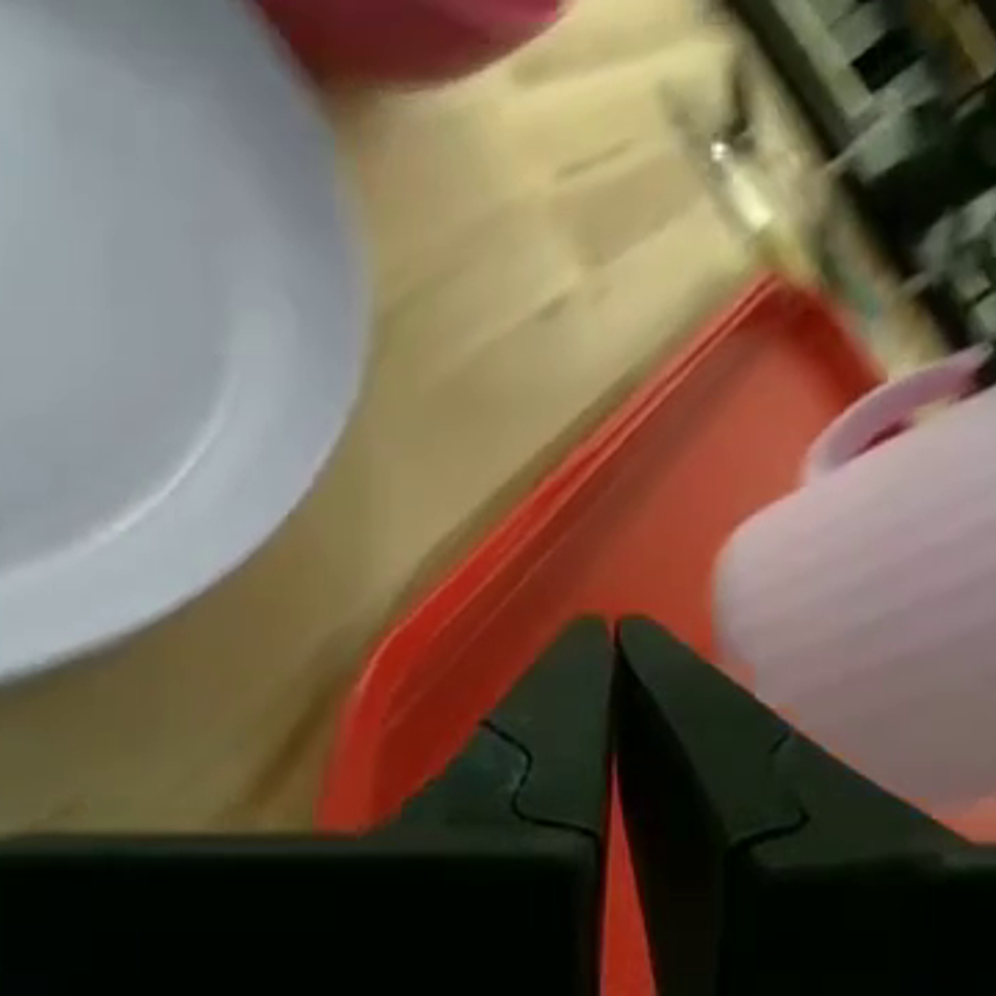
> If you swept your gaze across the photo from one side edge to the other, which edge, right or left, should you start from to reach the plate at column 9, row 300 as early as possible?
Left.
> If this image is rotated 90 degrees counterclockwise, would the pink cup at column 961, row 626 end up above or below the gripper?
Above.
